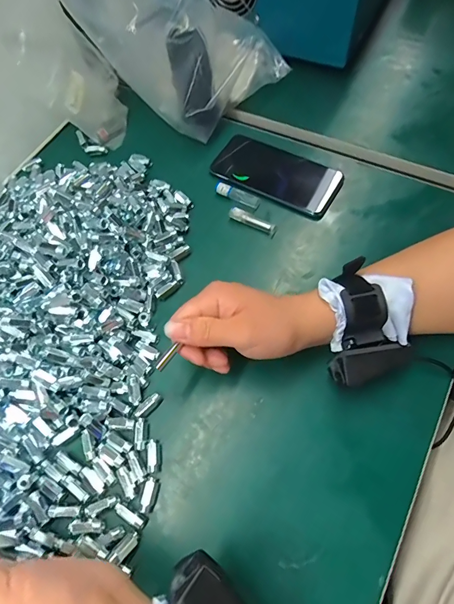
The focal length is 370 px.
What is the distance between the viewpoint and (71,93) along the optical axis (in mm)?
452

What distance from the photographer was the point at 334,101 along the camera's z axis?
0.556 metres

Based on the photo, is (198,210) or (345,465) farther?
(198,210)

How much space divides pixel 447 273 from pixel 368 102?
1.207 feet

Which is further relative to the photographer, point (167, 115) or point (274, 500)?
point (167, 115)

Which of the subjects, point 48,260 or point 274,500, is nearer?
point 274,500

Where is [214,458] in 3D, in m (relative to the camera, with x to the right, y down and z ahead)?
(-0.011, 0.139, 0.330)

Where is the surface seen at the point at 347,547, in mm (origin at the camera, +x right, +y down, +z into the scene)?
(94, 193, 292)

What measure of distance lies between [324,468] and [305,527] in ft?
0.158

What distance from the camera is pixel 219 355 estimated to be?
0.318 meters

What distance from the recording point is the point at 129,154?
0.489 metres

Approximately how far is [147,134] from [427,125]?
1.182 ft

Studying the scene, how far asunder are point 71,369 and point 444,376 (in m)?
0.344

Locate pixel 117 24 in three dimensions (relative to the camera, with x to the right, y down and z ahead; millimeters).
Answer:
(-129, -327, 438)

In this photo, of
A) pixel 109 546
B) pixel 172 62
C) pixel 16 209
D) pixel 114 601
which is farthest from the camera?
pixel 172 62

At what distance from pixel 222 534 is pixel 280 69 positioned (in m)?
0.551

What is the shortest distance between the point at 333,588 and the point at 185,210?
38.9cm

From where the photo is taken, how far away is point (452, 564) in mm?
393

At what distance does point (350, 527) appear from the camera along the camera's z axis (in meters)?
0.297

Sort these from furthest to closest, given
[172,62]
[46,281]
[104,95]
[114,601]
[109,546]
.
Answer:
[104,95], [172,62], [46,281], [109,546], [114,601]

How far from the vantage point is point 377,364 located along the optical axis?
1.055 feet

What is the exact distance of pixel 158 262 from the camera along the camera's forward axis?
40.7cm

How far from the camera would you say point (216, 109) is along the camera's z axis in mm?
481
